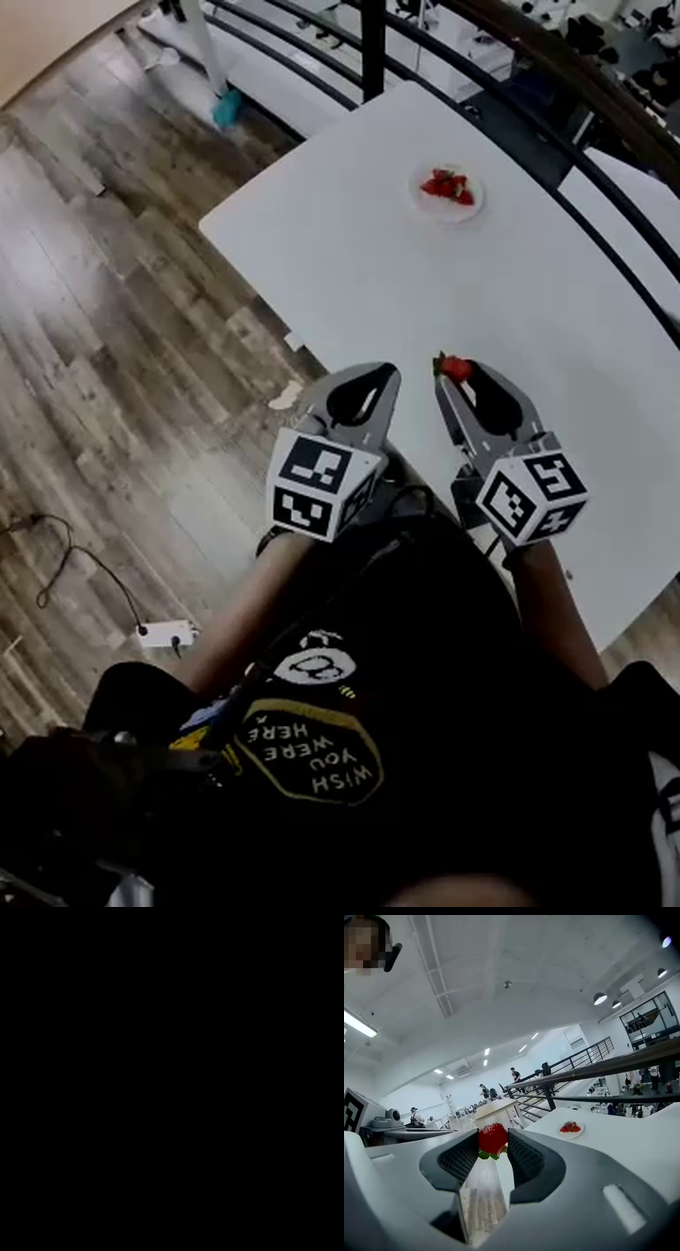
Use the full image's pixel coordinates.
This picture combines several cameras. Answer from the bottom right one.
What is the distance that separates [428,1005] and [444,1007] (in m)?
0.424

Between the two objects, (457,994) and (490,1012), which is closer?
(457,994)

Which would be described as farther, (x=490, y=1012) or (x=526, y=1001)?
(x=526, y=1001)

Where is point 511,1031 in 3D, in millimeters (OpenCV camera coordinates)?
(23, -1465, 2635)

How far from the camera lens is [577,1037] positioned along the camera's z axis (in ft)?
15.425

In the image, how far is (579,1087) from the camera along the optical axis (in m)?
3.111

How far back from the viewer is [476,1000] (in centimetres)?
215.2

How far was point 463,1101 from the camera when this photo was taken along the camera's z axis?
5.344 m

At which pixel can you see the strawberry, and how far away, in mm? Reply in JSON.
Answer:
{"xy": [493, 1139], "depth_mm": 99}

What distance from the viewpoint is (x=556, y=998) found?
10.408ft

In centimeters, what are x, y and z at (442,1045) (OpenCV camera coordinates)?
(-169.4, -95.3, 198.7)

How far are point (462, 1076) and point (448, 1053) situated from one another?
343.1cm

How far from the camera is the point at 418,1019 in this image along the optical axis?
1489 mm

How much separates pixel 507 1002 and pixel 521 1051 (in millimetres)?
3664

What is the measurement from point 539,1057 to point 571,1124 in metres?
6.304

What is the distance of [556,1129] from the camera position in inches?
21.18

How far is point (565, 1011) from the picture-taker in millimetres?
3356

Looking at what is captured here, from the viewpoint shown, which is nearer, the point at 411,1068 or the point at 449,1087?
the point at 411,1068
